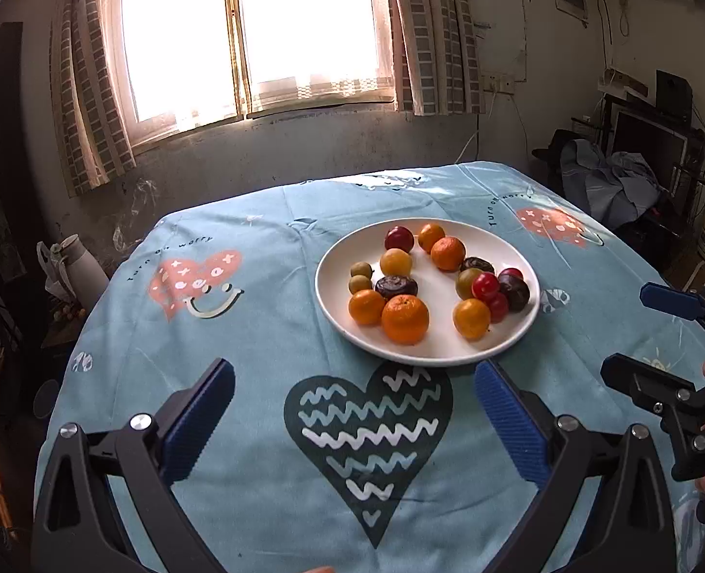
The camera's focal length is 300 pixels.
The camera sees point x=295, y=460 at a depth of 20.5 cm.
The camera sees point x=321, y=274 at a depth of 33.9 cm.
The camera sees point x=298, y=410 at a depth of 24.0 cm.
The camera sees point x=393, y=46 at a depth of 72.1 cm.
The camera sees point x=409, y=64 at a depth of 71.5 cm.
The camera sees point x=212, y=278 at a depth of 37.5 cm.
